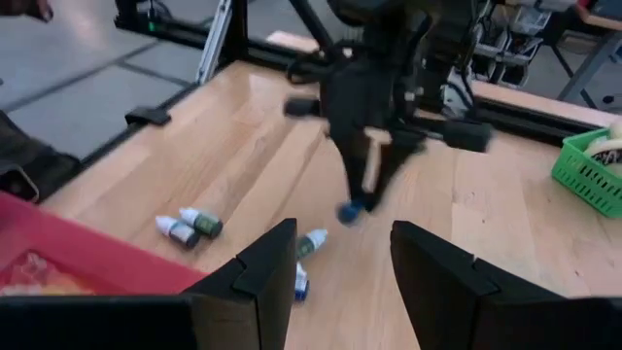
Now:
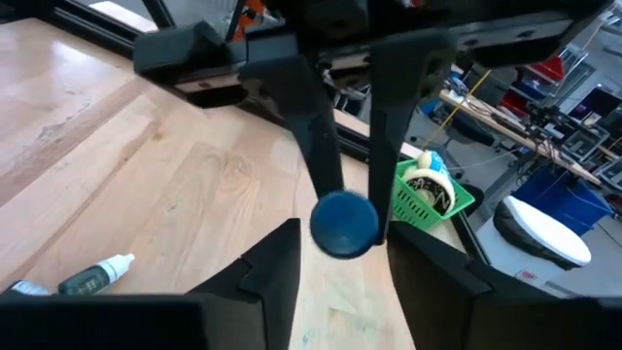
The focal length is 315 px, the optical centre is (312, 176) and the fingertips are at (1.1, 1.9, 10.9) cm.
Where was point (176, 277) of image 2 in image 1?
[357, 249]
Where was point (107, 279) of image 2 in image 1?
[312, 247]
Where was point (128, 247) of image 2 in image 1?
[323, 224]
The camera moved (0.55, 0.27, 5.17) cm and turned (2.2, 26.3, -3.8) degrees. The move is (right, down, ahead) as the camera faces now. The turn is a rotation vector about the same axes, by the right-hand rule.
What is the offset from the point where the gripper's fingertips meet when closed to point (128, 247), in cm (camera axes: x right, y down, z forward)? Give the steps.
Same point in image 1: (323, 224)
Lens distortion: small
Without the rotation = (323, 224) rotated by (-2.2, -26.3, 3.8) degrees = (165, 238)
Parallax in x = 165 − 128 = 37 px
Pixels from centre = 165 − 312 = -147 px
Depth = (focal length × move right − pixels from centre × move ahead) ÷ parallax = (315 × 0.55 − (-147) × 5.17) ÷ 37 = (173.25 − (-759.99)) ÷ 37 = 933.24 ÷ 37 = 25.2 cm
Right of the camera = (x − centre x) × depth ÷ focal length = (128 − 312) × 25.2 ÷ 315 = -14.7 cm
Down from the camera = (y − centre y) × depth ÷ focal length = (247 − 176) × 25.2 ÷ 315 = 5.7 cm
From the fingertips = (right, down, depth) − fingertips = (-14.7, 5.7, 25.2) − (1.1, 1.9, 10.9) = (-15.8, 3.8, 14.3) cm
Between the fingers? no
